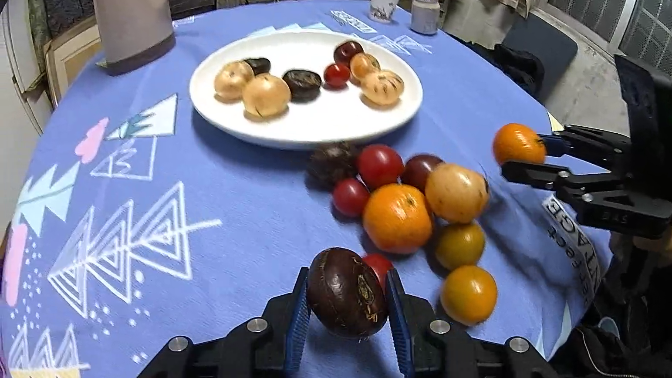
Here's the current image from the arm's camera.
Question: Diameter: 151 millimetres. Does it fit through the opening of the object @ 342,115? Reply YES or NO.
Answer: YES

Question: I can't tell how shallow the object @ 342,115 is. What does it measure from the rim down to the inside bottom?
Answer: around 30 millimetres

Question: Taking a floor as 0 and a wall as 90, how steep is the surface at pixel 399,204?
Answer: around 10 deg

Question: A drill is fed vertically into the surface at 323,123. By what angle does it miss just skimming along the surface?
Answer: around 89 deg

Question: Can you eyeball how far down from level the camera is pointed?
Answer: around 51 deg

